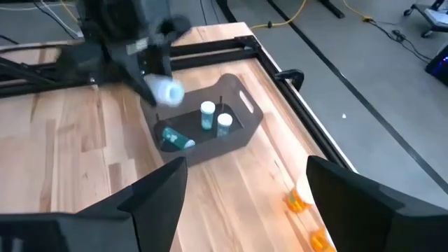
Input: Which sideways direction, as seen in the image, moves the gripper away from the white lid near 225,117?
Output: right
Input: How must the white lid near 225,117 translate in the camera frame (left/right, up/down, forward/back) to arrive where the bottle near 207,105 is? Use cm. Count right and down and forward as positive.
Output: (-3.3, -2.4, +1.3)
